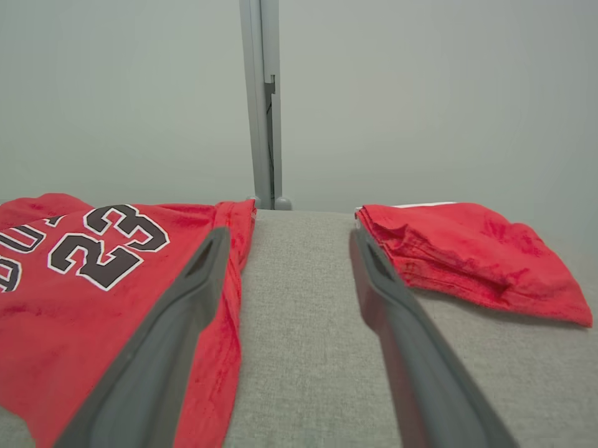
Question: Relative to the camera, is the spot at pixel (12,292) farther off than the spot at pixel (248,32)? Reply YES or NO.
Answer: NO

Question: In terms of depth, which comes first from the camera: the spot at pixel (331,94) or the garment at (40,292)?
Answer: garment at (40,292)

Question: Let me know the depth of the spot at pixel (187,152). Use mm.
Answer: 663

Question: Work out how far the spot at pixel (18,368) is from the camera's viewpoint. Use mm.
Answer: 174

